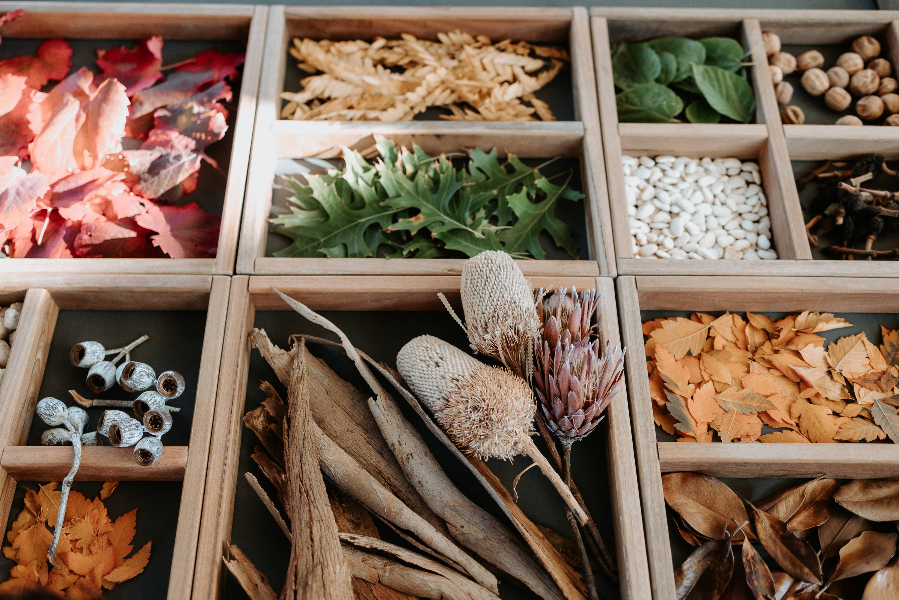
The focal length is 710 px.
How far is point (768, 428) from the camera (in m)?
0.571
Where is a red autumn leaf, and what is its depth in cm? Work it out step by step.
Position in the image: (182, 230)
Endpoints: (136, 217), (218, 240)
Span in the image = √((218 - 136)² + (240 - 217)²) = 85 px
Actual span ≈ 7.4 cm
Depth = focal length · actual span / span in the image = 710 · 7.4 / 85 = 61.8 cm
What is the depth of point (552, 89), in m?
0.714
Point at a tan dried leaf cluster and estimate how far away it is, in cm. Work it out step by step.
Position in the image: (422, 79)
Endpoints: (281, 95), (556, 74)
Span in the image = √((556 - 281)² + (95 - 74)²) = 276 px
Actual span ≈ 27.0 cm
Depth = focal length · actual span / span in the image = 710 · 27.0 / 276 = 69.5 cm
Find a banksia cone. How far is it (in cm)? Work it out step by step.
Position in the image: (498, 309)
Endpoints: (481, 253), (518, 374)
Span in the image = √((518 - 481)² + (374 - 253)²) = 127 px
Actual span ≈ 9.2 cm
Depth = focal length · actual span / span in the image = 710 · 9.2 / 127 = 51.4 cm
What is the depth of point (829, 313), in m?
0.616
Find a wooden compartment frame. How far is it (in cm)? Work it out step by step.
Position in the image: (424, 132)
Endpoints: (254, 138), (597, 116)
Span in the image = √((597 - 254)² + (138 - 116)²) = 344 px
Actual span ≈ 31.6 cm
Depth = focal length · actual span / span in the image = 710 · 31.6 / 344 = 65.2 cm
